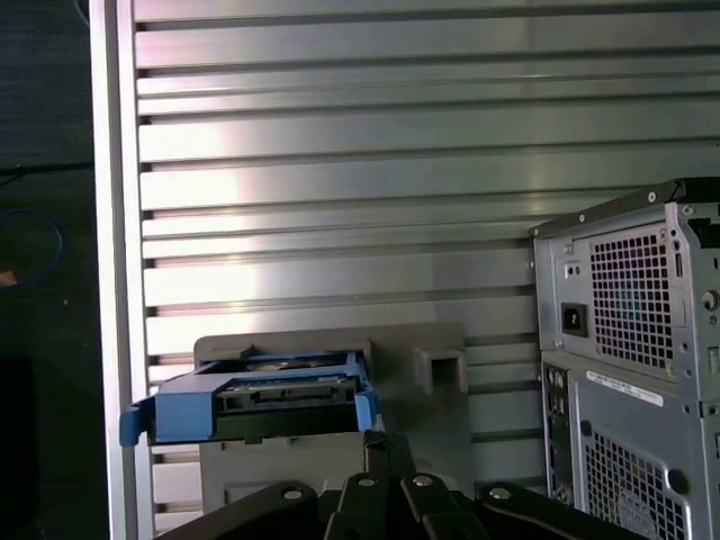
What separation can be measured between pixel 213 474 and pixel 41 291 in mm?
1084

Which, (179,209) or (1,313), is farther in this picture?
(1,313)

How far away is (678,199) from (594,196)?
0.596 ft

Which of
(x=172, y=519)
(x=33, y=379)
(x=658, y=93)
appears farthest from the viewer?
(x=33, y=379)

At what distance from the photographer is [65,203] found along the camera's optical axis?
1.17 m

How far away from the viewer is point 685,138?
38.0cm

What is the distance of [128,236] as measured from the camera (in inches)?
14.25

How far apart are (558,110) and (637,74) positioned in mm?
77

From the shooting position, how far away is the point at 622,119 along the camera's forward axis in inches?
14.88

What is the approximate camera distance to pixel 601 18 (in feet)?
1.25

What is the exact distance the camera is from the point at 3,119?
3.846 ft

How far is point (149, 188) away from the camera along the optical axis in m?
0.36

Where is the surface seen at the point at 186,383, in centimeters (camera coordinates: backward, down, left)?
(-23.2, 5.6, 9.1)

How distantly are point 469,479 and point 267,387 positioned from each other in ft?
0.73

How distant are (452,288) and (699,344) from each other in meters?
0.19

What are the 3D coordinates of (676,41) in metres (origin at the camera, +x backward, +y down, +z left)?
(-0.381, -0.203, -0.274)

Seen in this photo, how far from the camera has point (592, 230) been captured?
296mm

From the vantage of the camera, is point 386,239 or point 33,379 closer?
point 386,239

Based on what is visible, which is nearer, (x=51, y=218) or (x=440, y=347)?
(x=440, y=347)

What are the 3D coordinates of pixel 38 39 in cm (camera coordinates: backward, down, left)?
(-118.6, -63.5, 86.6)

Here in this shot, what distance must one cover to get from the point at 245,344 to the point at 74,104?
118.3 centimetres

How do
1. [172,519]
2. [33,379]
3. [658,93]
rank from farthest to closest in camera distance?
[33,379]
[658,93]
[172,519]

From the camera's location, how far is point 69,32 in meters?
1.19
